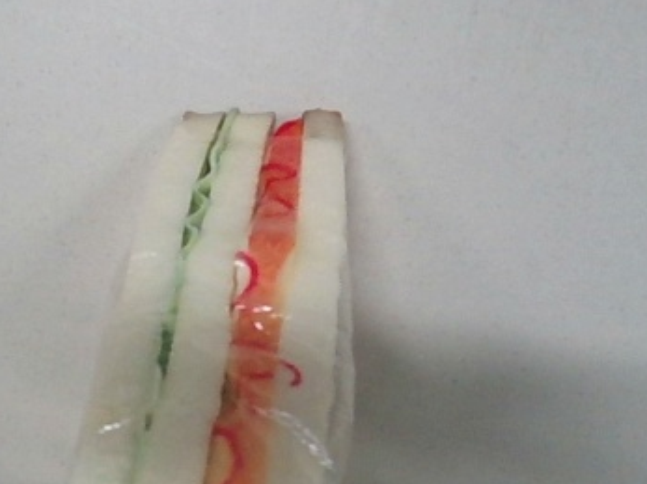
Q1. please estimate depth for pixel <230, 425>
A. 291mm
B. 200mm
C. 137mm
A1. C

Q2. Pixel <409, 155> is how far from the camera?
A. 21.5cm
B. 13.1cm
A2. A

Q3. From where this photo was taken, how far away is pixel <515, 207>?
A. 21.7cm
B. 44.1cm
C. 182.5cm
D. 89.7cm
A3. A

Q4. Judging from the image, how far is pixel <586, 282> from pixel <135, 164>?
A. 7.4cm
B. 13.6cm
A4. B

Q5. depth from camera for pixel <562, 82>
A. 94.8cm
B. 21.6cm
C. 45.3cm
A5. B

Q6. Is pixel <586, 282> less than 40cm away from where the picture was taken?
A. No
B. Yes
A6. B

